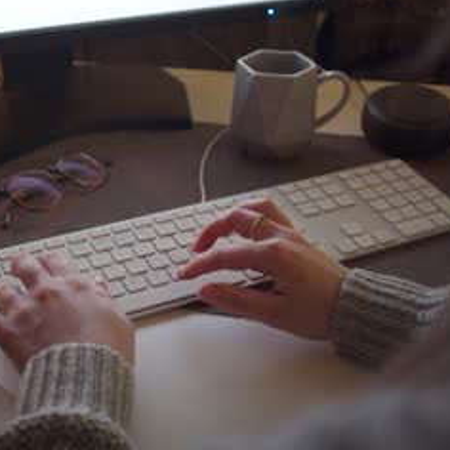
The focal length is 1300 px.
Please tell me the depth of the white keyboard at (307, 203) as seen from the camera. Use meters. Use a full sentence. Relative to the camera, the white keyboard at (307, 203) sits at a depth of 1.100m.
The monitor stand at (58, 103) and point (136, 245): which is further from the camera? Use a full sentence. Of the monitor stand at (58, 103) and point (136, 245), the one farther from the camera is the monitor stand at (58, 103).
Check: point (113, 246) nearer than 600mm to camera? no
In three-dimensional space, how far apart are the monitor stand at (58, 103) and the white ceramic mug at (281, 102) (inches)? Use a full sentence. As the crow flies, the monitor stand at (58, 103) to the white ceramic mug at (281, 102) is 8.7in.
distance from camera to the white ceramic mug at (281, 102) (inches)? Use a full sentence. The distance from the camera to the white ceramic mug at (281, 102) is 45.7in.
